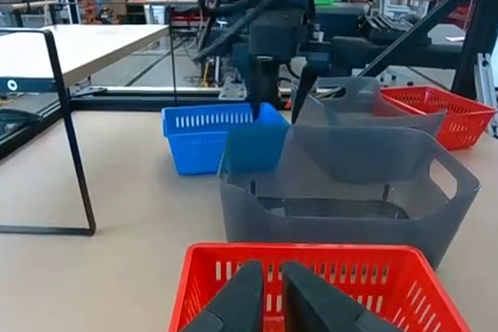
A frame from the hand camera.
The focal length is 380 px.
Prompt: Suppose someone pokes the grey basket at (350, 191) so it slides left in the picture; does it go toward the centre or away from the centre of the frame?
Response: toward the centre

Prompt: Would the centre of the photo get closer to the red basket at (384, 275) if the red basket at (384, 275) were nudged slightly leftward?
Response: yes

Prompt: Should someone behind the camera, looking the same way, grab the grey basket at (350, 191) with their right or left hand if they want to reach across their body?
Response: left

